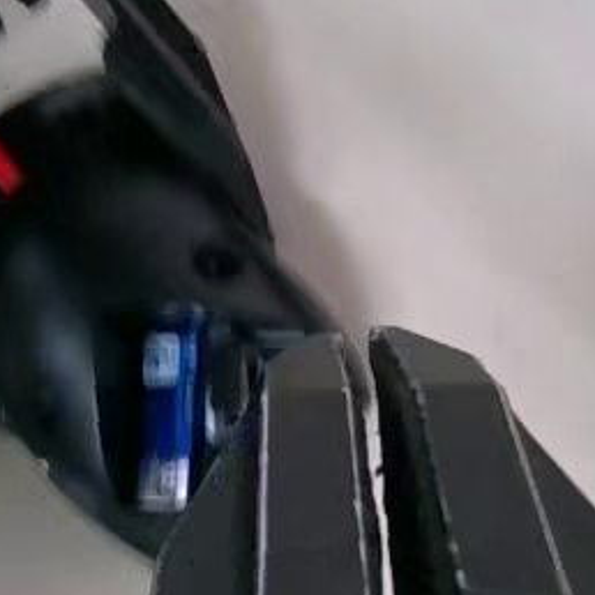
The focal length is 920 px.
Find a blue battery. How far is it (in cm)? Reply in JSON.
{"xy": [171, 347], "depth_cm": 16.8}
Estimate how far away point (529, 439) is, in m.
0.074
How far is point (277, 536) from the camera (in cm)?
6.4
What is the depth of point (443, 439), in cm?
7.1
